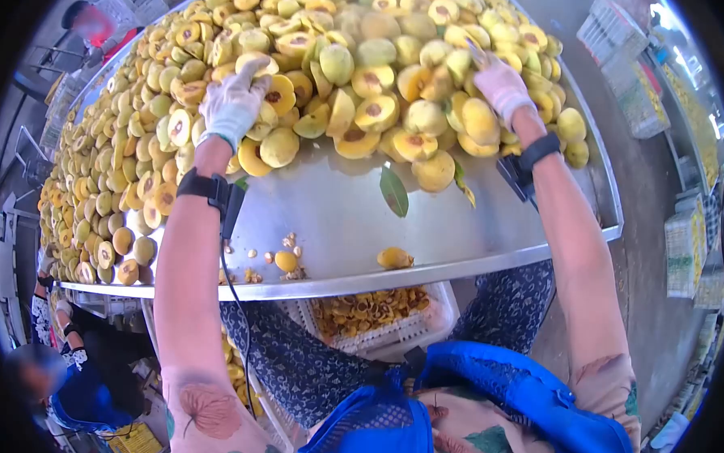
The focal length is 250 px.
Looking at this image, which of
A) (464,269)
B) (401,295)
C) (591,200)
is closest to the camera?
(464,269)

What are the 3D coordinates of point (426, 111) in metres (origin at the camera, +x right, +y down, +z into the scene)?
(0.091, -0.161, 0.314)

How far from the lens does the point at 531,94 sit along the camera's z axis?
311 millimetres

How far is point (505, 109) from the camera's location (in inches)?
10.10

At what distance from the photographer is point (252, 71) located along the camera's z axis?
0.27 meters

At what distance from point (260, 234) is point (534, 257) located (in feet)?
1.39

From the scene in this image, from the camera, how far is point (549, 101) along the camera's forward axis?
30.4 cm

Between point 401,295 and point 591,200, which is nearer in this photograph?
point 591,200

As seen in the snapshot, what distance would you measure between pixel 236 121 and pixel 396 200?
0.25m

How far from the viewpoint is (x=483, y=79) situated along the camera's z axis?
268 millimetres

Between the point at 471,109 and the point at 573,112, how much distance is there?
220 millimetres

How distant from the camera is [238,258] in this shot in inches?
14.31

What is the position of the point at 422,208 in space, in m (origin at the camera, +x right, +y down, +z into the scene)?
(0.098, -0.030, 0.393)

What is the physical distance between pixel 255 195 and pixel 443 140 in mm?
316

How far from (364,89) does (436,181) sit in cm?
17.9

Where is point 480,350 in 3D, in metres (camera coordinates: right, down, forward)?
(0.125, 0.130, 0.217)

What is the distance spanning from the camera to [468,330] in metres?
0.35

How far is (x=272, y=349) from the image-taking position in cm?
33.9

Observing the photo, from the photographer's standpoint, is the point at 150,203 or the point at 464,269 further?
the point at 150,203

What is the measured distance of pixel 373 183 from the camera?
1.309 ft

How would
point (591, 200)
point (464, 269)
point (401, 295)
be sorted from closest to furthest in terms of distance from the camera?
1. point (464, 269)
2. point (591, 200)
3. point (401, 295)

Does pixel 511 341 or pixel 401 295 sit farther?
pixel 401 295

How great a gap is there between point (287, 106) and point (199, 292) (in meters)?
0.27
